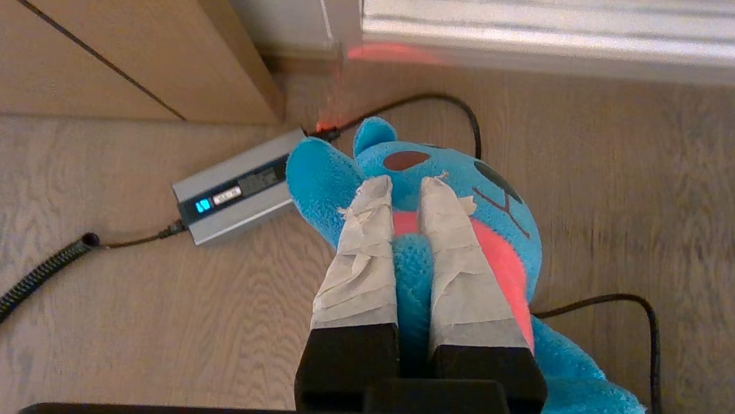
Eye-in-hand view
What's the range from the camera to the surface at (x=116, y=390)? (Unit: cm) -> Around 61.1 centimeters.
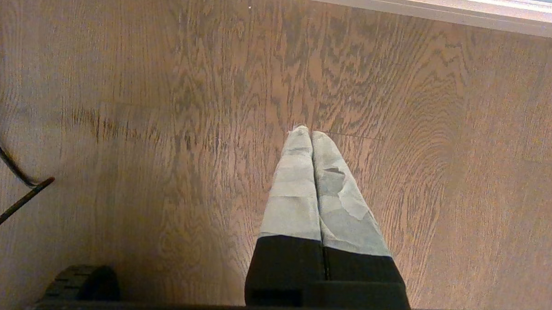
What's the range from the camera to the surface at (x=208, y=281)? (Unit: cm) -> Around 56.4 centimeters.
